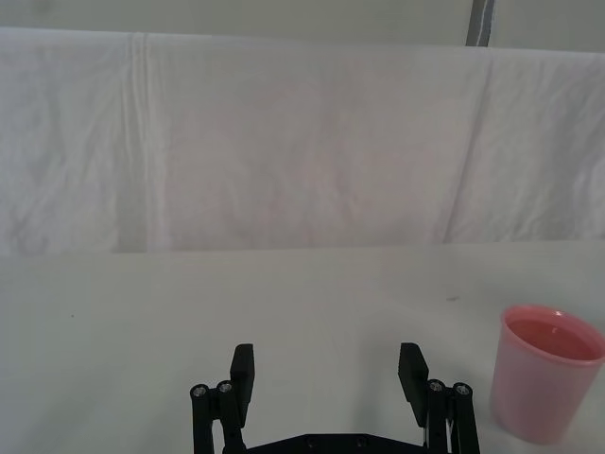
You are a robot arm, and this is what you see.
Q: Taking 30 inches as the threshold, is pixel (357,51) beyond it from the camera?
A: No
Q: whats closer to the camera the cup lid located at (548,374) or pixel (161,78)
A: Between the cup lid located at (548,374) and pixel (161,78), the one more in the foreground is the cup lid located at (548,374).
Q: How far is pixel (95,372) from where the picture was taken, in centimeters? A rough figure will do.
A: Seen from the camera, pixel (95,372) lies at a depth of 35 centimeters.
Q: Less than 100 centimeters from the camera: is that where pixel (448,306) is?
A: Yes
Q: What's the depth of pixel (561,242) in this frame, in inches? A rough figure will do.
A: Seen from the camera, pixel (561,242) lies at a depth of 25 inches.
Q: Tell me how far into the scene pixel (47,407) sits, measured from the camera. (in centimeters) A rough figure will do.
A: In this image, the depth of pixel (47,407) is roughly 31 centimeters.
